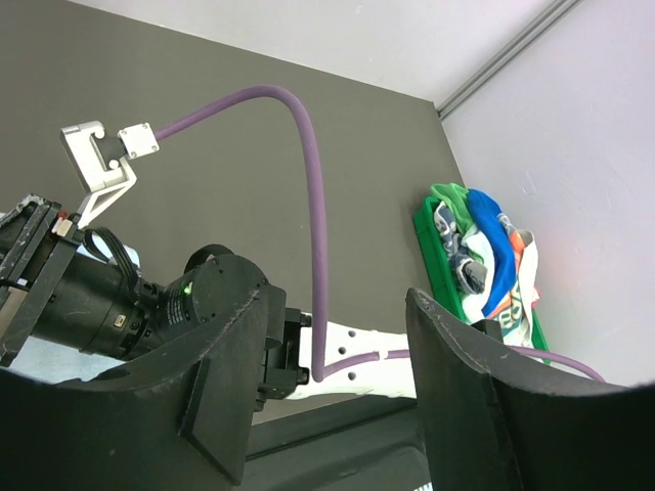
depth of the point at (464,340)
[mm] Digits only.
94
Who is nearer to the camera, the point at (112,39) or the point at (53,300)?
point at (53,300)
Estimate the distance between the camera and the point at (432,326). [mm] Digits only.
107
please estimate depth for the point at (179,269)
[mm] Digits only.
572
distance the point at (591,211) and the point at (405,25)
[mm] Digits only.
564
